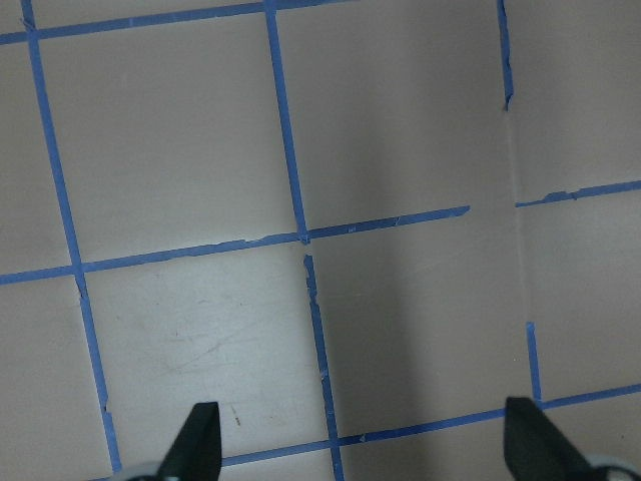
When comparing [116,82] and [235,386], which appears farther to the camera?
[235,386]

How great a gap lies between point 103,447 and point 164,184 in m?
0.292

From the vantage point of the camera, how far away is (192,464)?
115mm

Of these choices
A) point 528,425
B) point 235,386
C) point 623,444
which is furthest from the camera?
point 623,444

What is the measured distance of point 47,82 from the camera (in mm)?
466

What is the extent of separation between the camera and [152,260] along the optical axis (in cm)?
49.1

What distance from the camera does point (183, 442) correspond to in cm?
12.1

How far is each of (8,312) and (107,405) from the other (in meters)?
0.141

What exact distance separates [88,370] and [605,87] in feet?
2.074

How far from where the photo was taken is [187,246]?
0.493 m

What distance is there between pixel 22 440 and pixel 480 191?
55.9cm

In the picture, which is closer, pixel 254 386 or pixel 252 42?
pixel 252 42

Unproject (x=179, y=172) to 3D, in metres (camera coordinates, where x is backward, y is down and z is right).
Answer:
(-0.485, -0.069, -0.154)

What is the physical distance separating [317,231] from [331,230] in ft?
0.046

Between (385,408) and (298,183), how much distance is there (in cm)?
26.6

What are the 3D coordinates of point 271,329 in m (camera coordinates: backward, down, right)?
(-0.506, 0.096, -0.061)

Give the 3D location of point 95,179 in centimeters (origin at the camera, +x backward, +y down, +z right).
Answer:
(-48.0, -6.1, -23.9)

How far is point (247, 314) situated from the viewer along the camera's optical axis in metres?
0.503

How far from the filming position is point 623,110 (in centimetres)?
51.0

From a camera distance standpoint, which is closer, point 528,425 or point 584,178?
point 528,425

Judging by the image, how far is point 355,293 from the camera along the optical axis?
0.509m

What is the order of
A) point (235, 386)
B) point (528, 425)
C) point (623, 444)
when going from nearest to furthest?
point (528, 425), point (235, 386), point (623, 444)

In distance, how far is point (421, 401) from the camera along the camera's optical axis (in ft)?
1.723
